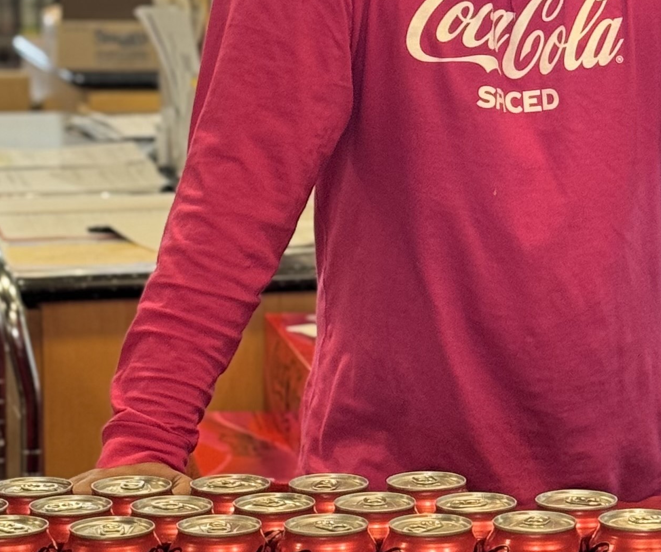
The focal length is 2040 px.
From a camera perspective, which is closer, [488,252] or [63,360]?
[488,252]

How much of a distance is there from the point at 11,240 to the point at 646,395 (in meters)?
1.82

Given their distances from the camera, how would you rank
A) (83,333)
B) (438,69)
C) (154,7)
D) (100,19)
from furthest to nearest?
(100,19)
(154,7)
(83,333)
(438,69)

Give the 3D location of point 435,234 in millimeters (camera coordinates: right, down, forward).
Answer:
(104, -41, 2015)

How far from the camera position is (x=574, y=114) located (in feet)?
6.54

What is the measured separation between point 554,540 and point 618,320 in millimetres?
625

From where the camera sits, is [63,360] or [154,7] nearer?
[63,360]

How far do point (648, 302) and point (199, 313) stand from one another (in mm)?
463

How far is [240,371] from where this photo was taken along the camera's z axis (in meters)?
3.66

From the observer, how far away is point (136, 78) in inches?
243

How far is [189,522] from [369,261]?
626 millimetres

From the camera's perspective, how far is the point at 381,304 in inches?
81.2

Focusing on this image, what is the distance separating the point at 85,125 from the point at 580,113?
11.4ft

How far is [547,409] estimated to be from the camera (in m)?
2.06

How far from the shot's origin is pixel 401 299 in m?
2.05

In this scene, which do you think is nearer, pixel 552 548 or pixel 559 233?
pixel 552 548

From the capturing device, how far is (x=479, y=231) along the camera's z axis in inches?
79.0

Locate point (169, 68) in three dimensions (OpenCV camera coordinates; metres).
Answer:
(-0.34, -0.44, 4.36)

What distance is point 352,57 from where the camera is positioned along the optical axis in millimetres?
2033

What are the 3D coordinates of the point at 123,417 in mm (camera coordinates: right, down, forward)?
(-192, 132, 1922)

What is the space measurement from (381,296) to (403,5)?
294 millimetres

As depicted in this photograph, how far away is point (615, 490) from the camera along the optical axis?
2.11 m

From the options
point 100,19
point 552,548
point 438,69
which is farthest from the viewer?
point 100,19
